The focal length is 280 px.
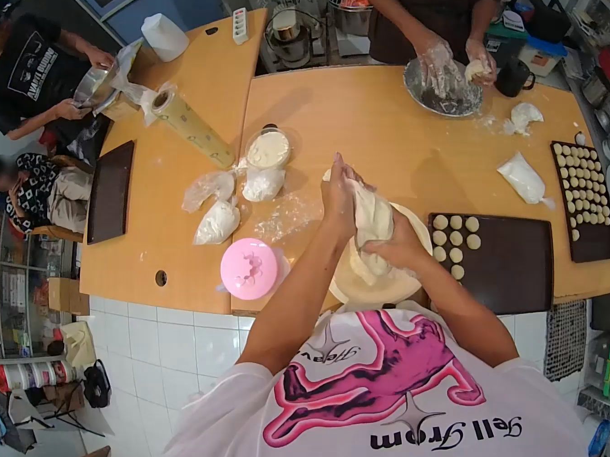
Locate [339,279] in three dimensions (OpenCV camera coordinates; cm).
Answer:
(7.7, 11.5, 62.0)

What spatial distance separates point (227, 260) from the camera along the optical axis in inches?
20.80

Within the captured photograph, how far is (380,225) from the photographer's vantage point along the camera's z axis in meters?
0.39

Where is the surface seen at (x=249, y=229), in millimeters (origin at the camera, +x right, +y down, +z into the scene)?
(-140, 2, 700)

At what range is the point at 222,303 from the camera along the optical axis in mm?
679

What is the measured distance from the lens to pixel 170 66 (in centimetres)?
91.5

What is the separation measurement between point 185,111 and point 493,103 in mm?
834

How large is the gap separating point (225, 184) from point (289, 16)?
1.32m

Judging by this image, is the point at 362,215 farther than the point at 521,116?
No

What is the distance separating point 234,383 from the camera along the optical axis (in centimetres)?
27.2

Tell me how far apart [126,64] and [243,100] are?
0.64m

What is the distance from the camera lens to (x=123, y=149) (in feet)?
2.90

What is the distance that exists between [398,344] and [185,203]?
0.63m

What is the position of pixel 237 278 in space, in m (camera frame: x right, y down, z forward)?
(-0.128, 0.093, 0.513)

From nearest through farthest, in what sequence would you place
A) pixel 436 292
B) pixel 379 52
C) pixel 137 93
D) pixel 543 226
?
pixel 436 292 < pixel 543 226 < pixel 379 52 < pixel 137 93

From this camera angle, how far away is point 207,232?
2.195 feet

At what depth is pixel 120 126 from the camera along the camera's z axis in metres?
0.93

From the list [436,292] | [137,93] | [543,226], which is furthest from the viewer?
[137,93]

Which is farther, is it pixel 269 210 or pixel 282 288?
pixel 269 210

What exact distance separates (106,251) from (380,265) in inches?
33.23

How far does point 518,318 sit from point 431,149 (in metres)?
1.11

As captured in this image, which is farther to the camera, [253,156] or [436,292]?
[253,156]

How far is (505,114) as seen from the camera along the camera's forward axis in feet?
2.05
